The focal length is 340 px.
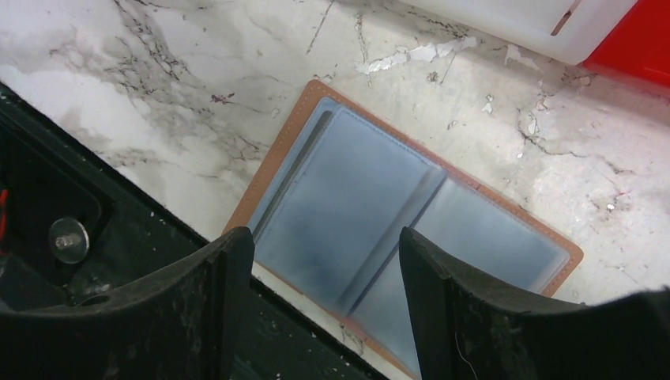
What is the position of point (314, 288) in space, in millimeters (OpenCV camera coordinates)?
(-12, 54, 191)

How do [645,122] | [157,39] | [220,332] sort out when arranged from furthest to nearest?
[157,39] → [645,122] → [220,332]

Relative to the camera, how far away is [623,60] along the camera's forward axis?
0.408 feet

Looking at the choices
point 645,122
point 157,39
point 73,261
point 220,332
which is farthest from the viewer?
point 73,261

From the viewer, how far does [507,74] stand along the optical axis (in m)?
0.164

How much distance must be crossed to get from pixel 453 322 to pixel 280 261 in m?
0.126

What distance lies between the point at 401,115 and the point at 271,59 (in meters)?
0.077

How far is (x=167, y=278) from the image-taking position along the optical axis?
0.089m

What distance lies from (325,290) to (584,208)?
0.446 ft

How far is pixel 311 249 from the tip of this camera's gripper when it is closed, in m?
0.042

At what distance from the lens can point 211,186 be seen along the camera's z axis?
0.660ft

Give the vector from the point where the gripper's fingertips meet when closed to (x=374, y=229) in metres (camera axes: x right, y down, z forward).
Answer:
(0.025, 0.000, 0.029)

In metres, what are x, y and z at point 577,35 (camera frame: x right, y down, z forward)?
(0.089, -0.058, 0.125)

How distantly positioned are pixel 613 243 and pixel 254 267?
0.186 m

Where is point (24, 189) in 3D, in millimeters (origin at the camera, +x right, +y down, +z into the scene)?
(-205, -2, 222)

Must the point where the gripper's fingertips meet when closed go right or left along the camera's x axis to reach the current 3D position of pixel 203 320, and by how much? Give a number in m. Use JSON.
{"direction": "left", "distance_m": 0.033}

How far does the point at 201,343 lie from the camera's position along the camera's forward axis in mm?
95

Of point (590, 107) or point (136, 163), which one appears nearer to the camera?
point (590, 107)

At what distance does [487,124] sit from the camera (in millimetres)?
168

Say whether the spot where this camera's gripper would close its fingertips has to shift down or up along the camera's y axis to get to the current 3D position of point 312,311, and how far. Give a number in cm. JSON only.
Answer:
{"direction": "down", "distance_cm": 5.0}

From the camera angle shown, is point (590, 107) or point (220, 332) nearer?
point (220, 332)

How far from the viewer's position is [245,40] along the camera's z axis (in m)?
0.188

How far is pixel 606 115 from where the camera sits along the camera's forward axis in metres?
0.158

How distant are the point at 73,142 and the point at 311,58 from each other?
167mm

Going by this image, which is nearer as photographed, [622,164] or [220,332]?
[220,332]

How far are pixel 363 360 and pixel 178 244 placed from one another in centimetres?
13.1

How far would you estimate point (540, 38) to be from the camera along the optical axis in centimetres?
13.3
